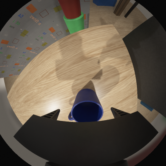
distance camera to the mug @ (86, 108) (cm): 21.9
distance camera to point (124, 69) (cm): 19.4
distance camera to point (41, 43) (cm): 37.3
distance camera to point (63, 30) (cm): 36.2
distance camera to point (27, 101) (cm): 24.5
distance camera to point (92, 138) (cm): 3.3
